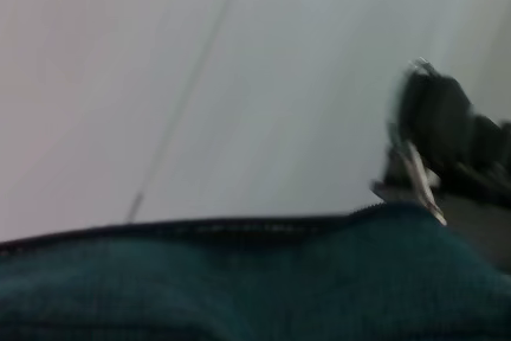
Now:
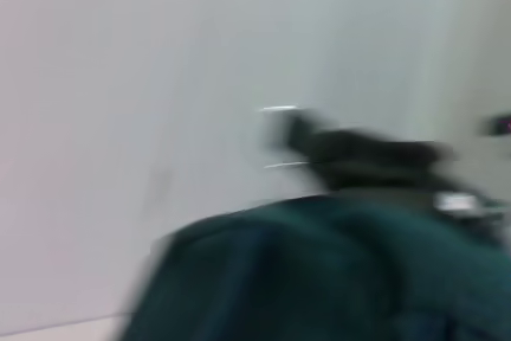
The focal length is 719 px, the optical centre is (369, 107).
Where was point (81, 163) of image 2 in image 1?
[17, 184]
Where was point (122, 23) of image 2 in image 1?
[82, 25]
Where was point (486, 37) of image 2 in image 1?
[463, 69]
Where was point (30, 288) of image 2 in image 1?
out of view
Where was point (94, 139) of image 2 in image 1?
[35, 156]
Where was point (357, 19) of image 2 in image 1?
[340, 41]
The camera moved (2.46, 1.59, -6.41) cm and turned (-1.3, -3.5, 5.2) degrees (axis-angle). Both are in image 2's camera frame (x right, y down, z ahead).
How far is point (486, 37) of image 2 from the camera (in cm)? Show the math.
In image 1: (463, 69)
Lens distortion: small
Corrected for the turn = (463, 69) rotated by (1.3, 3.5, -5.2) degrees = (504, 42)
Parallax in x = 504 - 486 = 18 px
Pixels from centre = 504 - 369 = 135 px
Depth = (focal length × move right - pixels from centre × move ahead) / parallax = (719 × 2.46 - 135 × (-6.41)) / 18 = (1768.74 - (-865.35)) / 18 = 2634.09 / 18 = 146.3 cm
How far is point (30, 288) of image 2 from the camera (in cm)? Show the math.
In image 1: out of view, so can't triangulate
Depth by eye ≈ 55.2 cm
